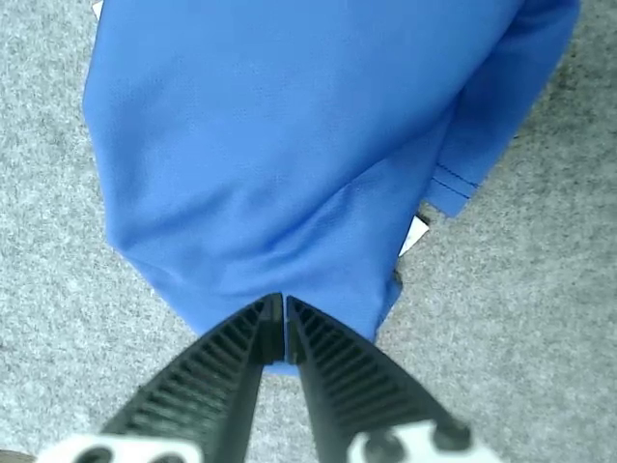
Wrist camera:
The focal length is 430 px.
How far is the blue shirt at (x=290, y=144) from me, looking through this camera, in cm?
around 19 centimeters
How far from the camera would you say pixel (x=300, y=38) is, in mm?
around 173 millimeters
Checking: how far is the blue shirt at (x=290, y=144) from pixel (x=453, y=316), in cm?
around 13 centimeters
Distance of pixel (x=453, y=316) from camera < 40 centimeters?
yes
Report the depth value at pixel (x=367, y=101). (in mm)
around 177 millimeters
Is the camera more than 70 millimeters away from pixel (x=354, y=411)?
yes
